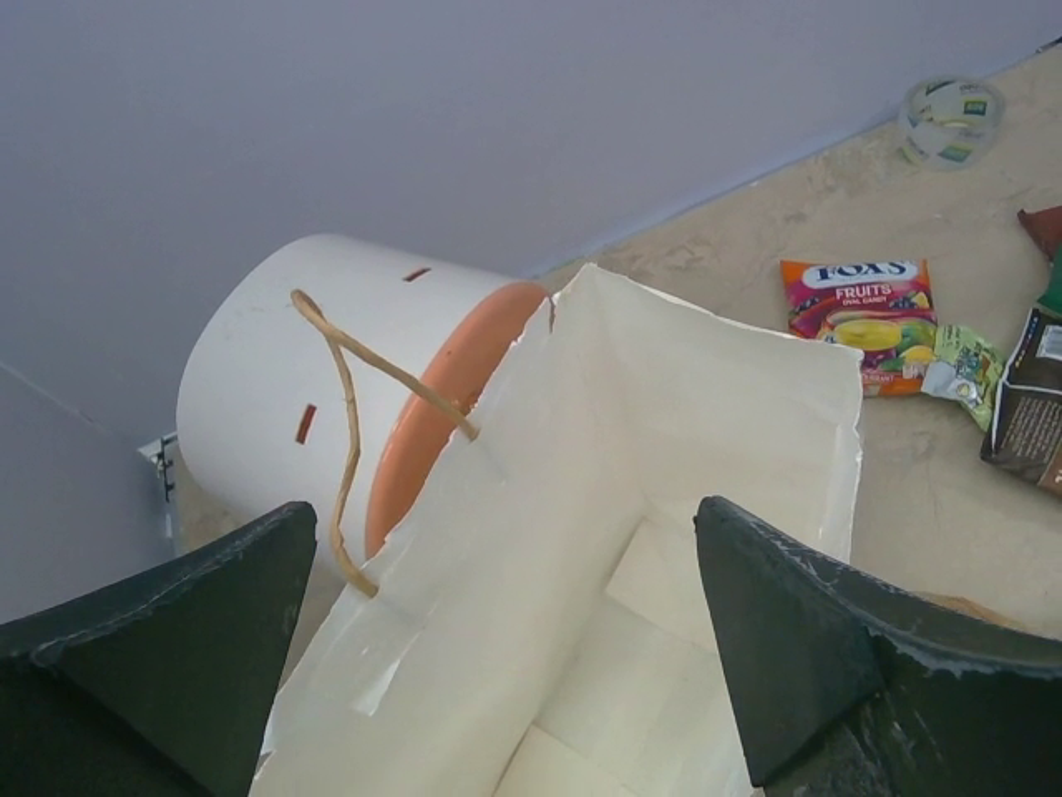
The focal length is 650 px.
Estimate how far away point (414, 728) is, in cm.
30.0
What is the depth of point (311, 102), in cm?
49.5
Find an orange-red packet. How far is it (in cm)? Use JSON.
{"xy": [872, 308], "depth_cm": 56.4}
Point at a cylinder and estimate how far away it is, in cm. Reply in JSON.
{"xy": [263, 435], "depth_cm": 36.9}
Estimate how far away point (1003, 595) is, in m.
0.463
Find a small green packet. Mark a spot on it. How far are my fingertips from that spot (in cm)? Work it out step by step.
Where the fingertips would meet: pixel (503, 513), depth ≈ 14.8 cm
Small green packet: pixel (964, 372), depth ≈ 51.7 cm
Forward = object depth - fingertip depth = 51.7 - 14.8 = 36.9 cm
Right of the fingertips ≈ 35.3 cm
Down from the fingertips ≈ -5.0 cm
Straight-line distance = √(forward² + right² + down²) = √(36.9² + 35.3² + (-5.0)²) = 51.3 cm
